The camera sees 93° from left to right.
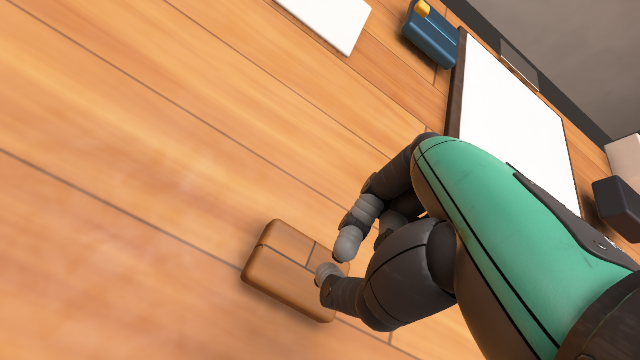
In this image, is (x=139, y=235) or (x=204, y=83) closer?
(x=139, y=235)

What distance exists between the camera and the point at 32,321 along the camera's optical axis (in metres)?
0.19

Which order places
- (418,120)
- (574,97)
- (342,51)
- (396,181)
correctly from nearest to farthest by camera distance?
(396,181)
(342,51)
(418,120)
(574,97)

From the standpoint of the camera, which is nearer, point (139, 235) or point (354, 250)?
point (354, 250)

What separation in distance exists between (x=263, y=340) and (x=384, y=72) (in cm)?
41.9

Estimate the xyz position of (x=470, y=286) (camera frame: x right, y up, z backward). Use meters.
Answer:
(0.038, -0.027, -0.078)

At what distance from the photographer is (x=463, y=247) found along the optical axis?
0.277 ft

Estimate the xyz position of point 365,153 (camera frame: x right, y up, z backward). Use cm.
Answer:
(5.9, 3.5, -39.9)

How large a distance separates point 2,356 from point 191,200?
144 millimetres

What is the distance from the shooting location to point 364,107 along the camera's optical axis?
435mm

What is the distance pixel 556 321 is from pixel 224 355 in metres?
0.24

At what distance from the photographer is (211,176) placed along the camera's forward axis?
0.28 metres

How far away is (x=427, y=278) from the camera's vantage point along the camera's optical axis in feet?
0.30

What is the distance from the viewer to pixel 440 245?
0.09 metres

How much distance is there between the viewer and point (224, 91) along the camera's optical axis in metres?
0.33

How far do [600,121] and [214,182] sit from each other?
4838 millimetres

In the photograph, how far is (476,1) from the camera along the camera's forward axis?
308.5 centimetres

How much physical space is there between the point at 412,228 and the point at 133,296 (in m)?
0.22

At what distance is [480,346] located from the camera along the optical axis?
0.248 ft

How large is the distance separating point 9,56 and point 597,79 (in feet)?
14.93

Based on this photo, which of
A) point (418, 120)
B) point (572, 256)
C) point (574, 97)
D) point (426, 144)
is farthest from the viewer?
point (574, 97)

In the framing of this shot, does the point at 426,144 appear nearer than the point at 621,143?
Yes

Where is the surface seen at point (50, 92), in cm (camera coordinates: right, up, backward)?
(-21.7, 7.1, -24.6)
